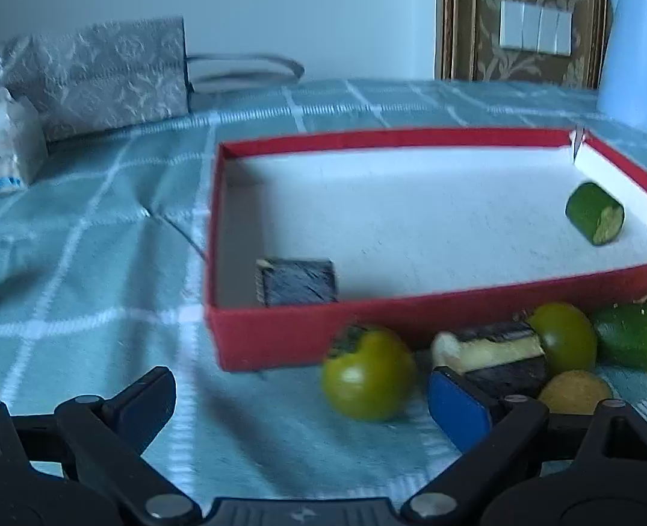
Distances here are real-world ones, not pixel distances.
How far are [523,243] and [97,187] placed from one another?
32.3 cm

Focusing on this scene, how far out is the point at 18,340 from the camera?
0.191 metres

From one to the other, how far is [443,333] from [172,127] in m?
0.397

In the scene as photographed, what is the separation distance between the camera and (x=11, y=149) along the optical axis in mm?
321

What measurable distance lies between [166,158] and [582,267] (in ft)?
1.125

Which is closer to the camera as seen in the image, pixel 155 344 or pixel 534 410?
pixel 534 410

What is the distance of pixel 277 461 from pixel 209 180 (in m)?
0.247

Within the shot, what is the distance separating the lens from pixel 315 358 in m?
0.180

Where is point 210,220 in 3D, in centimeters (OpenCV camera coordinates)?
(-5.5, -2.1, 21.7)

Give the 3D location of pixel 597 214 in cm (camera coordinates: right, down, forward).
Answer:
(17.3, -3.0, 24.6)

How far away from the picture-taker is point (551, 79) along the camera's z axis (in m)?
0.772

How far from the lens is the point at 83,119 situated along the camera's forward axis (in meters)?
0.432

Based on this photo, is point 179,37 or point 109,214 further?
point 179,37

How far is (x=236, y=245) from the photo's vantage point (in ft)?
0.844

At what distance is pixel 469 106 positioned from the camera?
524 mm

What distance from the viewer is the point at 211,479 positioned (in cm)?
13.9

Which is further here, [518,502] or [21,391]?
[21,391]

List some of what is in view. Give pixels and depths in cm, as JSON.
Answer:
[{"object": "green tomato", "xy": [368, 373], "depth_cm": 14.7}, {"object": "grey gift bag", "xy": [103, 75], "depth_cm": 43.1}, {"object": "cucumber chunk", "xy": [594, 214], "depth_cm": 24.8}, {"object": "shallow red tray", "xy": [464, 322], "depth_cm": 17.9}]
